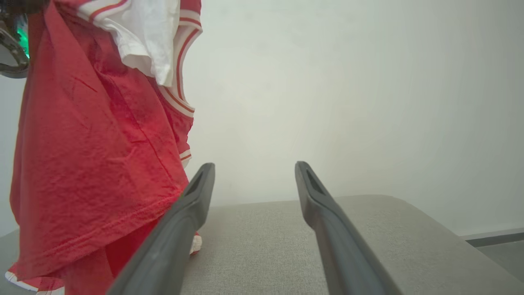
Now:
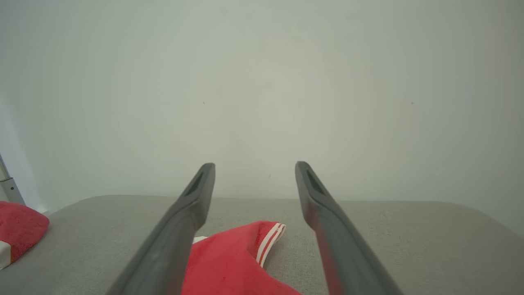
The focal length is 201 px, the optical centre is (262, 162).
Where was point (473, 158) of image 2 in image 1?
[396, 157]
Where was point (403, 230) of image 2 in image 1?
hidden
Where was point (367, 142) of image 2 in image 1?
[311, 147]
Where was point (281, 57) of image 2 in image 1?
[231, 73]
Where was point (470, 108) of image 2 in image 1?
[389, 116]
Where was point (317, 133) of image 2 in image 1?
[268, 141]
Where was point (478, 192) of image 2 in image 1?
[402, 184]
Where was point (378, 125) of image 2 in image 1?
[318, 133]
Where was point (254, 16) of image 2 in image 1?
[204, 36]
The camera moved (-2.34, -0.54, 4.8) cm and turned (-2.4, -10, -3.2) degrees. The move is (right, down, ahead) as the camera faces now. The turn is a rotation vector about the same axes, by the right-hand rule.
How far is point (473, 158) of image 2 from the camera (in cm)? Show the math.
In image 1: (396, 157)
Lens distortion: too large to triangulate
Depth ≈ 50.7 cm
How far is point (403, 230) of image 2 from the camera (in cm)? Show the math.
In image 1: hidden, so can't triangulate
Depth ≈ 34.9 cm
